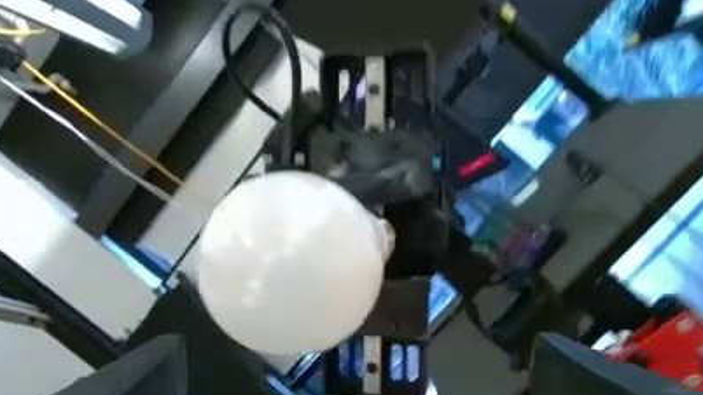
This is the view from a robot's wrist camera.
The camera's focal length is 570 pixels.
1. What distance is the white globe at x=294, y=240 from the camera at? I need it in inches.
6 inches.
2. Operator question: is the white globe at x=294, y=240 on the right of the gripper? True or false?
False.
